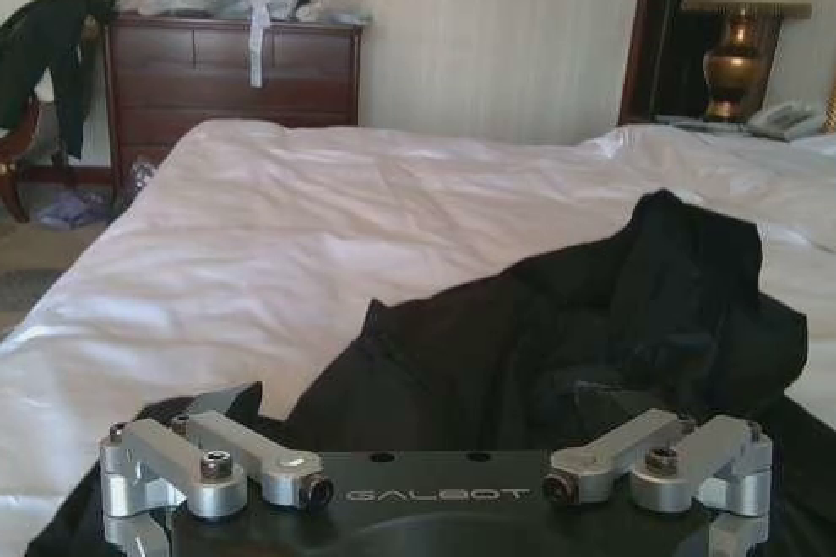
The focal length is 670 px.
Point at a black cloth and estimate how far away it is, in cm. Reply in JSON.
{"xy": [38, 39], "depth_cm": 260.4}
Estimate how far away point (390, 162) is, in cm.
139.3
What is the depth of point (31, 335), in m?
0.602
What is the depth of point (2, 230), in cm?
274.7
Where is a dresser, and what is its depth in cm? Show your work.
Location: (178, 68)
Edges: (108, 99), (356, 110)
Size in pixels = √((356 - 108)² + (110 - 99)²) = 248 px
True size ≈ 114.3 cm
Depth = focal length · true size / size in pixels = 670 · 114.3 / 248 = 308.8 cm
